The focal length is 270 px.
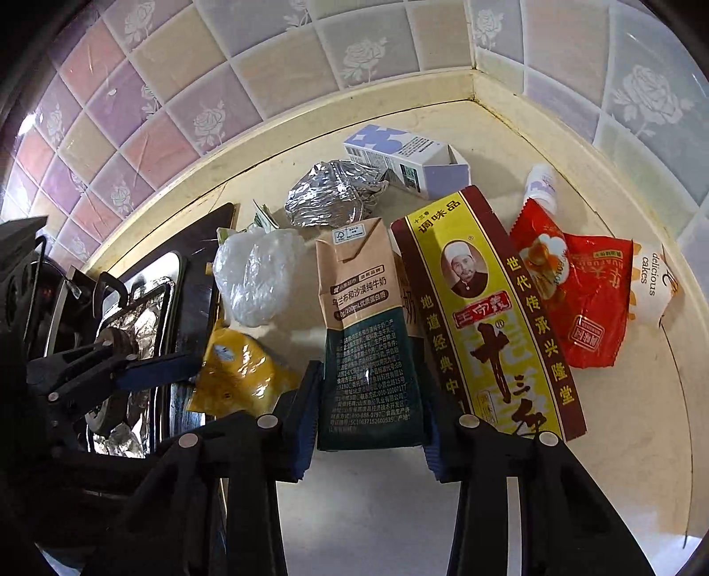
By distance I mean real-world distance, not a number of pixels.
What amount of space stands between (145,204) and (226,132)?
18.2 cm

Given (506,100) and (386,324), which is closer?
(386,324)

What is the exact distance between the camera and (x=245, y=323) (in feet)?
0.521

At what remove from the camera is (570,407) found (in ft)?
0.280

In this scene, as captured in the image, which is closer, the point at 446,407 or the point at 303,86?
the point at 446,407

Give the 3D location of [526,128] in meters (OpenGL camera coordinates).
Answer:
(0.164, 0.177, -0.199)

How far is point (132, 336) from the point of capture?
212 millimetres

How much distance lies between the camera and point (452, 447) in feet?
0.227

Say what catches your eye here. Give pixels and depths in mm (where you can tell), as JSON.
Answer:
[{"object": "red snack wrapper", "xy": [576, 292], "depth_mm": 112}, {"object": "corner worktop", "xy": [377, 509], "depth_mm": 120}, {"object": "long yellow-and-maroon spice box", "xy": [482, 310], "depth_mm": 116}, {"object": "brown-and-green milk carton", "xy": [363, 319], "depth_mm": 113}, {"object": "tiled wall", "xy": [177, 89]}]

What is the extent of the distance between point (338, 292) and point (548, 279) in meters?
0.111

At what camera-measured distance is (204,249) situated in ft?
0.810

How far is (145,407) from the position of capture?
17.1 centimetres

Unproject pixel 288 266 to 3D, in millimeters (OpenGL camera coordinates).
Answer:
(-42, 21, -149)

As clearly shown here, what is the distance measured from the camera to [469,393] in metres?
0.110

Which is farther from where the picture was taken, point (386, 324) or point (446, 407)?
point (386, 324)

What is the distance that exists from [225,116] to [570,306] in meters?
0.382

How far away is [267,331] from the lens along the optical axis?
0.186 meters

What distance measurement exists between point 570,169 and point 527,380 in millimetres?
197
